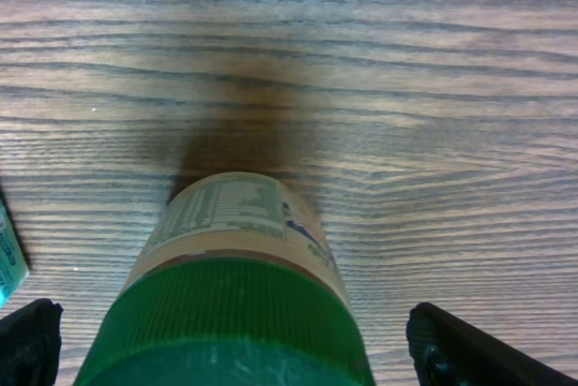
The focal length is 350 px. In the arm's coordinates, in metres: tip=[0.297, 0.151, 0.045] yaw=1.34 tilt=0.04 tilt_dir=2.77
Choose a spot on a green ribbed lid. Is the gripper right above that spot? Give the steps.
Green ribbed lid: at (226, 321)
Spot straight below the gripper: (242, 228)
Offset right in the picture ≈ -0.003 m
Offset up in the picture ≈ 0.024 m, after correcting for the viewing angle (in raw pixels, the point is below the landing spot)
Picture right, in the arm's axes = (cos(yaw), sin(yaw)) = (cos(1.34), sin(1.34)) = (0.229, 0.973)
Picture up, in the arm's axes = (-sin(yaw), cos(yaw)) = (-0.973, 0.229)
Move = offset right × picture right + offset up × picture up = -0.003 × (0.229, 0.973) + 0.024 × (-0.973, 0.229) = (-0.024, 0.003) m
Goal = tip + move = (0.297, 0.151) + (-0.024, 0.003) = (0.273, 0.154) m
Length of the move = √((-0.024)² + 0.003²) = 0.024 m
Lined up (within 0.02 m)? 0.024 ≥ 0.02, so no
